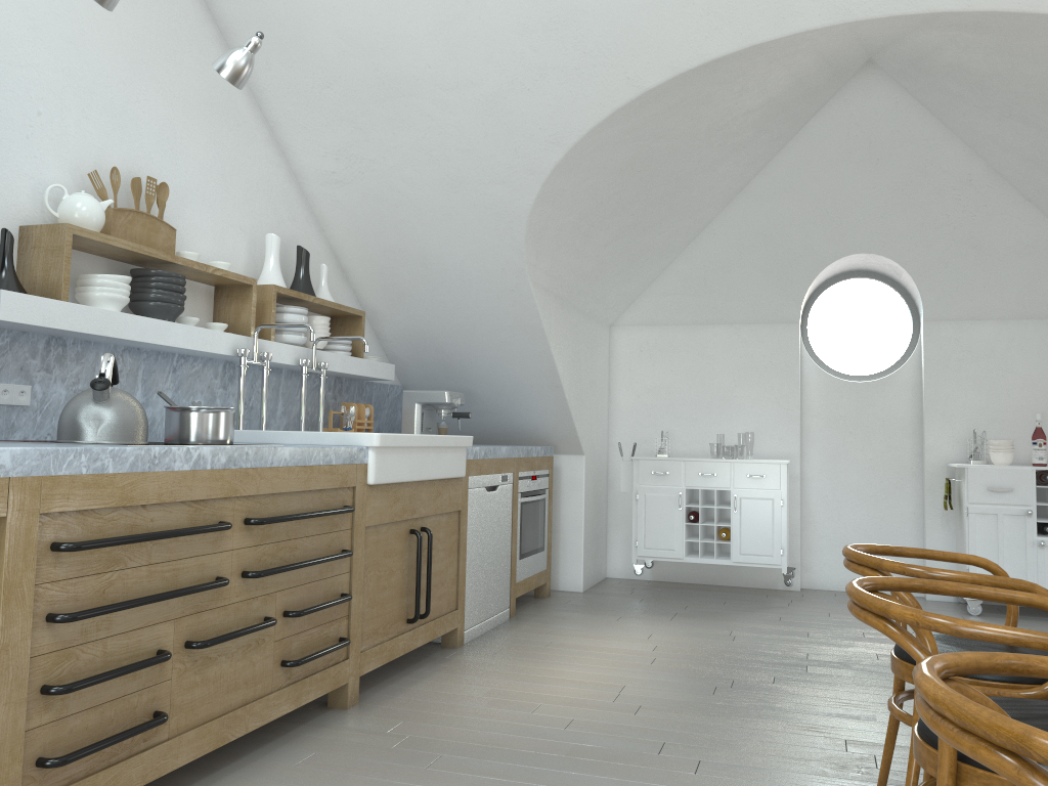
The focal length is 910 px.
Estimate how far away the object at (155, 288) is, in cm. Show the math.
Edge pixels: (130, 287), (185, 288)
Actual size ≈ 21.6 cm
Size in pixels = √((185 - 130)² + (288 - 287)²) = 55 px
Distance = focal length · actual size / size in pixels = 910 · 21.6 / 55 = 357.4 cm
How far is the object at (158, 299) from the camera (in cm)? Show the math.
Edge pixels: (130, 294), (184, 302)
Actual size ≈ 21.5 cm
Size in pixels = √((184 - 130)² + (302 - 294)²) = 55 px
Distance = focal length · actual size / size in pixels = 910 · 21.5 / 55 = 355.7 cm
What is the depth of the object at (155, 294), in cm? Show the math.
Edge pixels: (130, 293), (186, 295)
Actual size ≈ 21.9 cm
Size in pixels = √((186 - 130)² + (295 - 293)²) = 56 px
Distance = focal length · actual size / size in pixels = 910 · 21.9 / 56 = 355.9 cm
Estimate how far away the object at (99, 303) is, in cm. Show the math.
Edge pixels: (75, 295), (126, 304)
Actual size ≈ 19.1 cm
Size in pixels = √((126 - 75)² + (304 - 295)²) = 52 px
Distance = focal length · actual size / size in pixels = 910 · 19.1 / 52 = 334.2 cm
